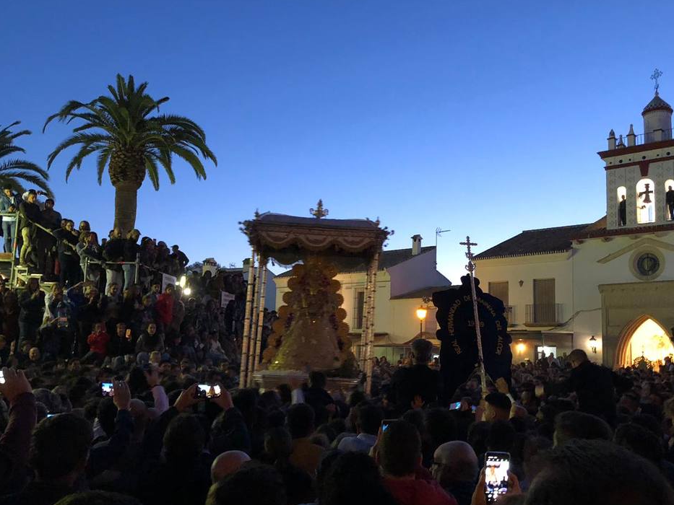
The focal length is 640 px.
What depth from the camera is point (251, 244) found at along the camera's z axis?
14058mm

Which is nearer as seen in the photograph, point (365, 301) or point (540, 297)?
point (365, 301)

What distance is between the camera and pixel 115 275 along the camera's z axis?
710 inches

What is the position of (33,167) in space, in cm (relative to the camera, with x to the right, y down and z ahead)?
(-1245, -350, 2707)

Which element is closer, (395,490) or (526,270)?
(395,490)

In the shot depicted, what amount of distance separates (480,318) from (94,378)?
5889 millimetres

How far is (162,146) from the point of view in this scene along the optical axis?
71.2ft

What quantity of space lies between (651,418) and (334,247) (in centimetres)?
1012

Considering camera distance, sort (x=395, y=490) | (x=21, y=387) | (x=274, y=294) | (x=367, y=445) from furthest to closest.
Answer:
1. (x=274, y=294)
2. (x=367, y=445)
3. (x=21, y=387)
4. (x=395, y=490)

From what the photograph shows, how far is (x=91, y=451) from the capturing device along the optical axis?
4.18 meters

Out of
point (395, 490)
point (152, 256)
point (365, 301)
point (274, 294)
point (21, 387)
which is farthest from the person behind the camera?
point (274, 294)

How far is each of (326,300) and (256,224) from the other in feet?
8.78

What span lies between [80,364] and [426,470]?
10.4 m

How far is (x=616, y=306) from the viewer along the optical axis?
96.3 ft

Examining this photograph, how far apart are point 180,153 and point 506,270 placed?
61.7ft

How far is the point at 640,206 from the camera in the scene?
3034 cm

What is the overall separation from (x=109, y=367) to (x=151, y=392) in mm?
5059

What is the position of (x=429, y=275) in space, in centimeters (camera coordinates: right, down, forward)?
(602, 148, 4104)

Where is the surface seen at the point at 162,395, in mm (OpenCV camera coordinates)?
(-1501, 1242, 5557)

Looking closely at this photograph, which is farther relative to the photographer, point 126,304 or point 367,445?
point 126,304

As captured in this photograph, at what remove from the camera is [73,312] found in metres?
16.1

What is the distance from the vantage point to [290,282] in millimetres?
15512

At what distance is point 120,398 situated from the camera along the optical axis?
4.23 meters
